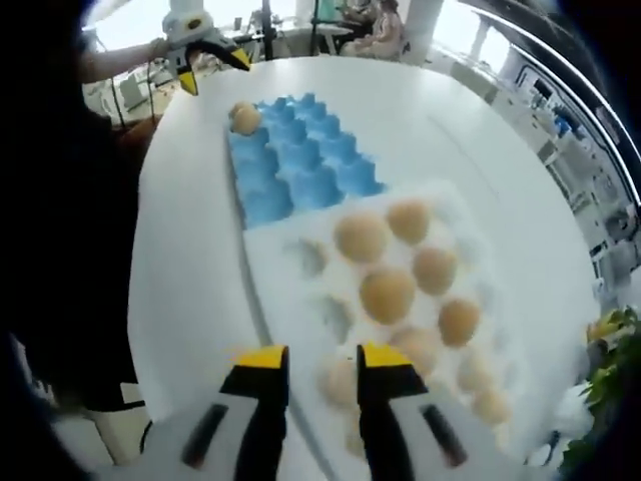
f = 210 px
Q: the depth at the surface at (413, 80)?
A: about 0.469 meters
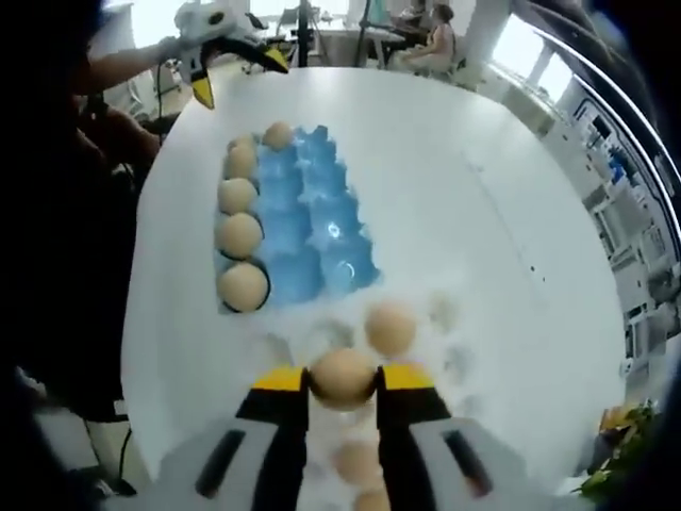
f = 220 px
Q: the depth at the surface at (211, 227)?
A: about 0.224 meters
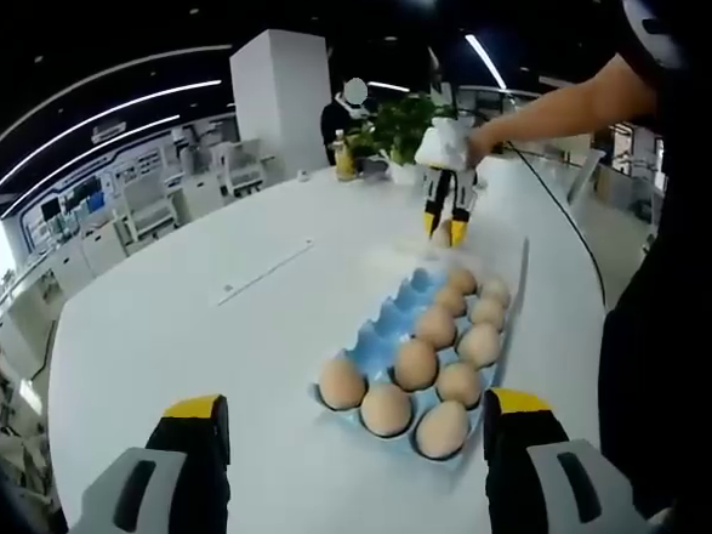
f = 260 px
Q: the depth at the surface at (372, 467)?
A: about 0.166 meters
